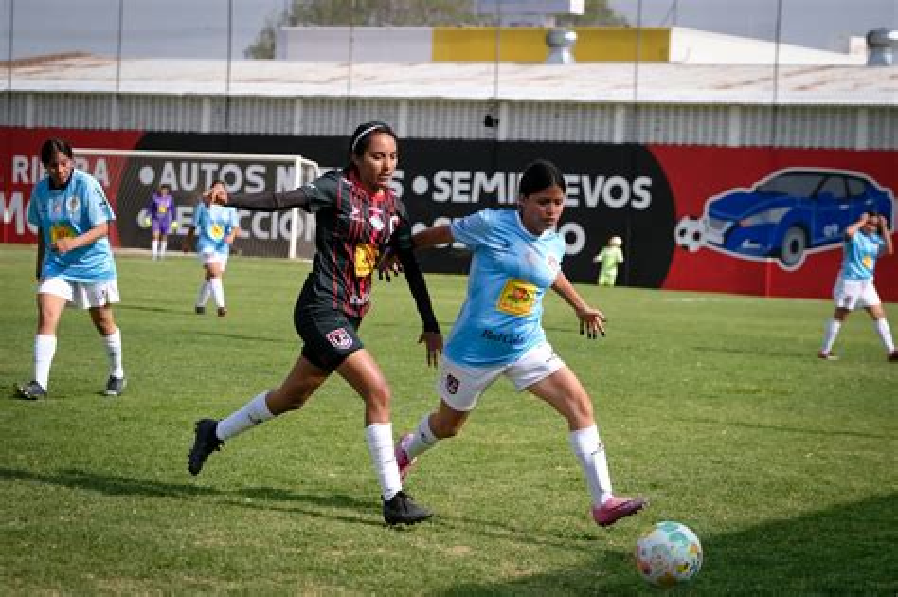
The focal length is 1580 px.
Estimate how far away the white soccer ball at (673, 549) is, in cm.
702.0
